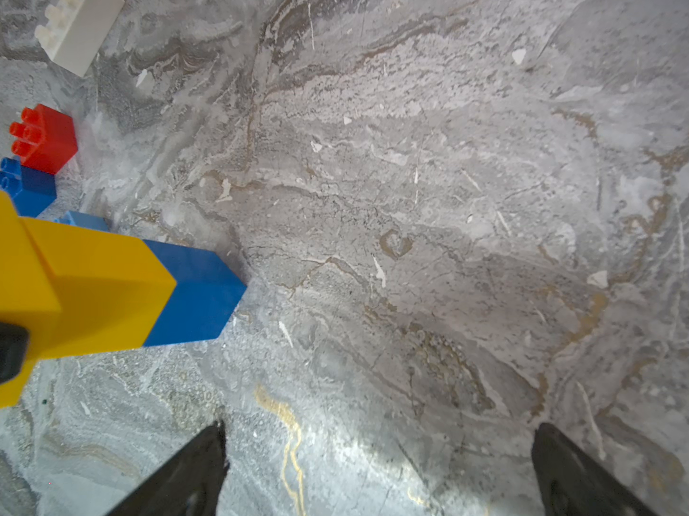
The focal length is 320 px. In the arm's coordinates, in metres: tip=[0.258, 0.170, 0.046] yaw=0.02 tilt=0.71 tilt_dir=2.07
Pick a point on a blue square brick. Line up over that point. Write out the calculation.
Blue square brick: at (210, 289)
Spot straight below the gripper: (417, 411)
Error right in the image: about -0.091 m
Error up in the image: about 0.046 m
Image right, in the arm's axes = (cos(yaw), sin(yaw)) = (cos(0.02), sin(0.02)) = (1.000, 0.020)
Image up, in the arm's axes = (-sin(yaw), cos(yaw)) = (-0.020, 1.000)
Move = error right * image right + error up * image up = -0.091 * (1.000, 0.020) + 0.046 * (-0.020, 1.000) = (-0.092, 0.044) m
Target = tip + move = (0.258, 0.170) + (-0.092, 0.044) = (0.166, 0.214) m
Length of the move = sqrt((-0.092)^2 + 0.044^2) = 0.102 m
Lined up already (within 0.02 m)? 0.102 >= 0.02, so no
